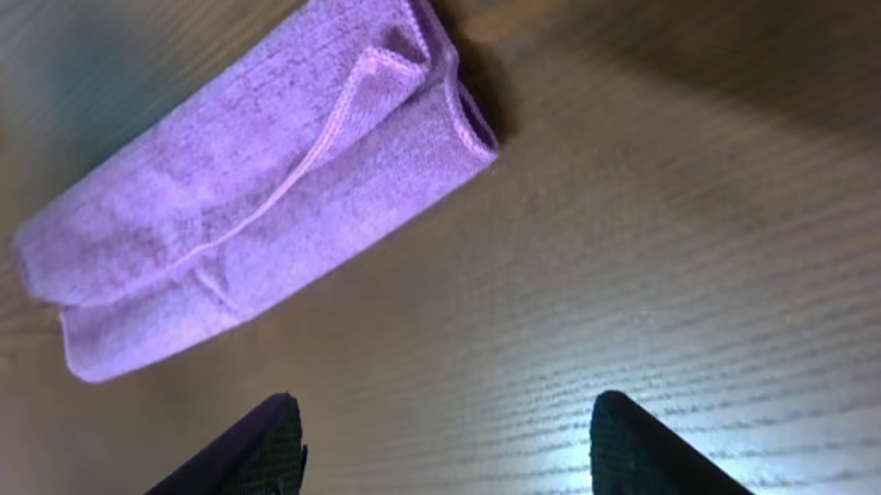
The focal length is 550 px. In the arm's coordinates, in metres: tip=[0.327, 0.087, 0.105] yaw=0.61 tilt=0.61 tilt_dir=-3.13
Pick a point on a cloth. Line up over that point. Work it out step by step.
Cloth: at (332, 135)
Going straight down, the gripper lands at: (603, 305)
Offset right in the picture: about -0.103 m
Offset up in the picture: about 0.061 m
Picture right, in the arm's axes = (cos(yaw), sin(yaw)) = (cos(0.61), sin(0.61)) = (0.820, 0.573)
Picture up, in the arm's axes = (-sin(yaw), cos(yaw)) = (-0.573, 0.820)
Move = offset right * picture right + offset up * picture up = -0.103 * (0.820, 0.573) + 0.061 * (-0.573, 0.820) = (-0.119, -0.009) m
Goal = tip + move = (0.327, 0.087) + (-0.119, -0.009) = (0.208, 0.078) m
Distance to move = sqrt((-0.119)^2 + (-0.009)^2) = 0.119 m
Lined up before moving (within 0.02 m)? 0.119 >= 0.02, so no
